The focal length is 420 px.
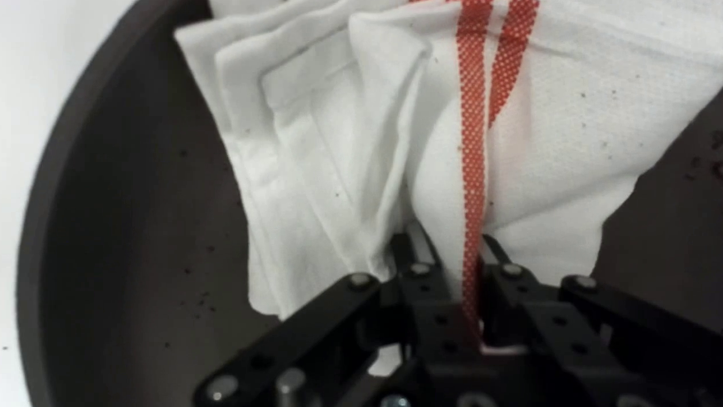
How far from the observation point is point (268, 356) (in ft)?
0.296

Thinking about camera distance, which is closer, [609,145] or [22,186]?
[609,145]

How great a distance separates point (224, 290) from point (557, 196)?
142mm

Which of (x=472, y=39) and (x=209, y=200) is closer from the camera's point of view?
(x=472, y=39)

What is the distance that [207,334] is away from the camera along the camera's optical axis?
0.631 ft

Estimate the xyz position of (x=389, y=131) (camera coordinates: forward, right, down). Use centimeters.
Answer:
(14.0, 0.9, -2.4)

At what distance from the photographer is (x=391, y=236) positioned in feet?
0.489

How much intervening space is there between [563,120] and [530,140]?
12 millimetres

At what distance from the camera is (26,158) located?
0.598 ft

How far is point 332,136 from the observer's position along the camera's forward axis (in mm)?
153

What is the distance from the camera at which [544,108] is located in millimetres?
140

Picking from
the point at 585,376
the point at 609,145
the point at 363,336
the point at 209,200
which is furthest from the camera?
the point at 209,200

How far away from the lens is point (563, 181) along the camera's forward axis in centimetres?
14.1

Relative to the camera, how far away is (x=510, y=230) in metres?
0.150

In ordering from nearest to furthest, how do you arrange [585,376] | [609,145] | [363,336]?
[585,376], [363,336], [609,145]

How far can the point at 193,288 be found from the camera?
0.610 feet

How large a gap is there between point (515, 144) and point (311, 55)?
3.03 inches

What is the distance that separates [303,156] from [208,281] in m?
0.077

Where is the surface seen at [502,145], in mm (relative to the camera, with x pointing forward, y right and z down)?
(143, 48, -20)

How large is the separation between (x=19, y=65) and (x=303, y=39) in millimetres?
121

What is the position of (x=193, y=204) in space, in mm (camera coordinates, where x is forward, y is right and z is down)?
(179, -71, 1)

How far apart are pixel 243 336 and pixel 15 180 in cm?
12.1

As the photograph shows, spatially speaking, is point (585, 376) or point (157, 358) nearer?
point (585, 376)
